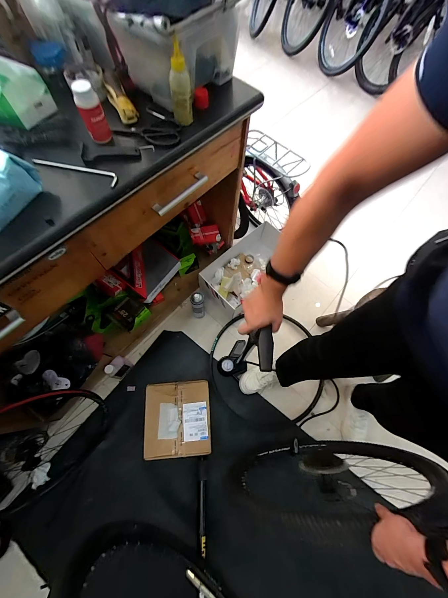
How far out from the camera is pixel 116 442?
3.499 feet

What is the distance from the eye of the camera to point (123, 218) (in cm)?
58.7

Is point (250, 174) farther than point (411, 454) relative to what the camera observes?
Yes

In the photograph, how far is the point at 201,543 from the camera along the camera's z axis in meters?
0.88

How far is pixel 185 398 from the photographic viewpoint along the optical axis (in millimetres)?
1048

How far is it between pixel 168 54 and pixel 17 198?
415 millimetres

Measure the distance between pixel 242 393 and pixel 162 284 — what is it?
2.161 ft

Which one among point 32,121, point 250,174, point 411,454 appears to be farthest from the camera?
point 250,174

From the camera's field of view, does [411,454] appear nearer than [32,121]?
No

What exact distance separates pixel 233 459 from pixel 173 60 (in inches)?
52.09

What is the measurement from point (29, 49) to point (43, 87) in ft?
0.48

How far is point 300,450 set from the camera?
1.06 meters

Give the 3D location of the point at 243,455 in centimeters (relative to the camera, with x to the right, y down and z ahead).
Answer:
(8.5, 70.0, 106.7)

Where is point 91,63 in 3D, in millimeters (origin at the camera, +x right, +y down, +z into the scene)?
(-312, -553, 561)

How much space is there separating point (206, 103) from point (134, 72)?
0.17 metres

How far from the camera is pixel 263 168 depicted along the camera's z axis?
110.9 centimetres

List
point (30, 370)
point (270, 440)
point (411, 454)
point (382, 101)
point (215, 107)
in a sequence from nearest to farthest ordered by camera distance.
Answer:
point (382, 101) → point (215, 107) → point (411, 454) → point (30, 370) → point (270, 440)

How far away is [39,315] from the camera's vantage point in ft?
1.88

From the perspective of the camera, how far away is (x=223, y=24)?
21.04 inches

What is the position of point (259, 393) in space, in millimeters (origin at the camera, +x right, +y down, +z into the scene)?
(173, 464, 1173)

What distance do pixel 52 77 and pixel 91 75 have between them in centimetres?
9.0

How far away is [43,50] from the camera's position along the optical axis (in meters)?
0.55

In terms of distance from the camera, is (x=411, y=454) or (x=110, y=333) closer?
(x=411, y=454)
